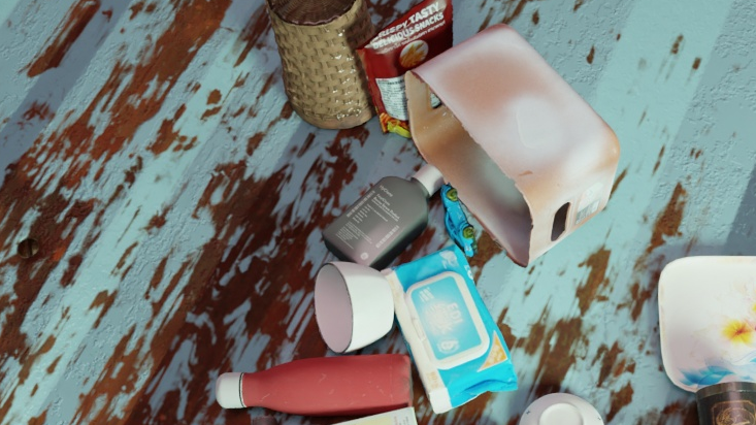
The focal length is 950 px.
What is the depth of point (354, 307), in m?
1.143
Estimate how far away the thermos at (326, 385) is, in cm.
115.4
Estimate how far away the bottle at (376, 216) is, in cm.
125.2
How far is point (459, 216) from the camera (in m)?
1.229
